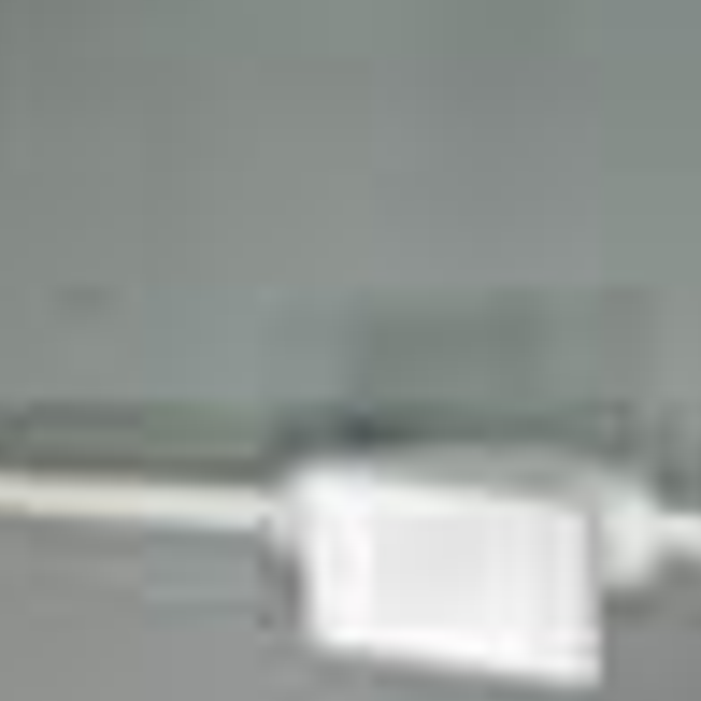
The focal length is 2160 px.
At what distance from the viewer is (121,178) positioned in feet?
1.05

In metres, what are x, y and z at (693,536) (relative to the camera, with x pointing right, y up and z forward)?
(0.052, -0.028, 0.323)

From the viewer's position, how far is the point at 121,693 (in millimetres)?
361

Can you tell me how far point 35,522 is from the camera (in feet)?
1.15

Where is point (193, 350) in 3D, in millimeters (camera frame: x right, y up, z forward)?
(-23, 0, 331)

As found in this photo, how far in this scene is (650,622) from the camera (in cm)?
34.1

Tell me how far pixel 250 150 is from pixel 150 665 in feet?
0.30

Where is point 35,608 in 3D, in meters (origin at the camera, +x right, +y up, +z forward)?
(-0.049, -0.041, 0.357)

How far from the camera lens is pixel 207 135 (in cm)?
31.6

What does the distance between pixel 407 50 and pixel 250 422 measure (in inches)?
2.56

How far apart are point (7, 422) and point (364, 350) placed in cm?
5.7

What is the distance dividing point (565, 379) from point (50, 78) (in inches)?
3.40

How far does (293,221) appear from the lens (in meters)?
0.32

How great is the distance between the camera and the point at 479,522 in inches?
12.20

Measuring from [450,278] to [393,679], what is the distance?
0.07 meters

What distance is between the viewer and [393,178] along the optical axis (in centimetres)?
31.5

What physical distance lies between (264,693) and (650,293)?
0.314ft

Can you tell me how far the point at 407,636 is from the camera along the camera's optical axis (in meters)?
0.32
